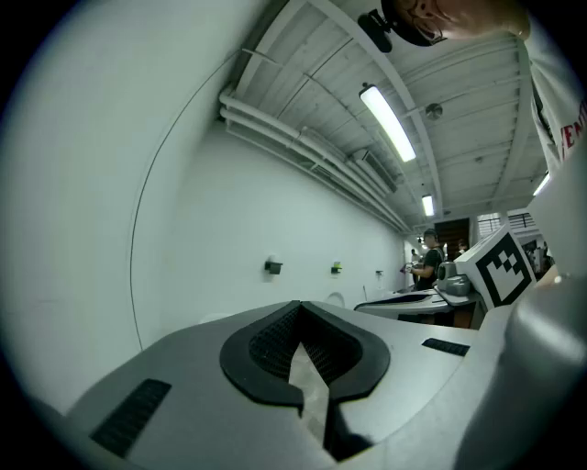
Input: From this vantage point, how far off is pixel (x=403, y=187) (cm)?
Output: 247.6 cm
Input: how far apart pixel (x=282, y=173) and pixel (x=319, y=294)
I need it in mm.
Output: 1808 mm
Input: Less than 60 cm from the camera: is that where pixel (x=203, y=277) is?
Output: no
